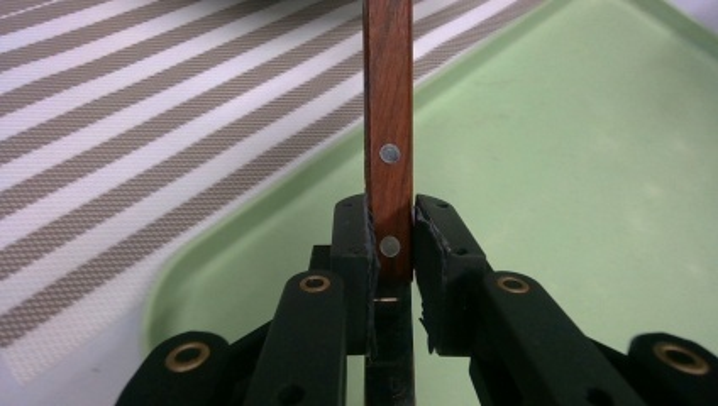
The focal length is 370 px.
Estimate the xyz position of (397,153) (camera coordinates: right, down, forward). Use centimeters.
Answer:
(1.0, -1.3, 9.4)

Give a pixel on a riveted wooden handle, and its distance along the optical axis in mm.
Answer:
[386, 127], 93 mm

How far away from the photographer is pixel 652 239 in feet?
0.603

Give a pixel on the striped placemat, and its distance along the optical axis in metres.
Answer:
(127, 127), 0.165 metres

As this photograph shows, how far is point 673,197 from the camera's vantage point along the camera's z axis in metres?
0.198

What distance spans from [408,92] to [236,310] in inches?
3.98

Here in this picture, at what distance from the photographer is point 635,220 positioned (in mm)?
187

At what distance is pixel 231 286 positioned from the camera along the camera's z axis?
142mm

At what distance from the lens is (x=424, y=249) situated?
0.087 metres

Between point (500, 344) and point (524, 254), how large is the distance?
11.9 centimetres

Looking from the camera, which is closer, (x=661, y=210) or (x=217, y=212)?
(x=217, y=212)

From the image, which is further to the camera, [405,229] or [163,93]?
[163,93]

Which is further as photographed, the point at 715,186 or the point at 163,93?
the point at 715,186

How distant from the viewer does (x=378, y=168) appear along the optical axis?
9.4 cm

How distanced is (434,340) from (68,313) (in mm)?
132

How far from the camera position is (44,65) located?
171 mm

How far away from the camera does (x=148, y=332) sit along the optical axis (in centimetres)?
12.3

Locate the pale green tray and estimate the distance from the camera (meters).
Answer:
(574,168), 0.195 meters

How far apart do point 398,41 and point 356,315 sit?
65mm

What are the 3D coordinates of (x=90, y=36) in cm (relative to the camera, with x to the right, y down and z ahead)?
(-13.4, -8.3, 18.1)
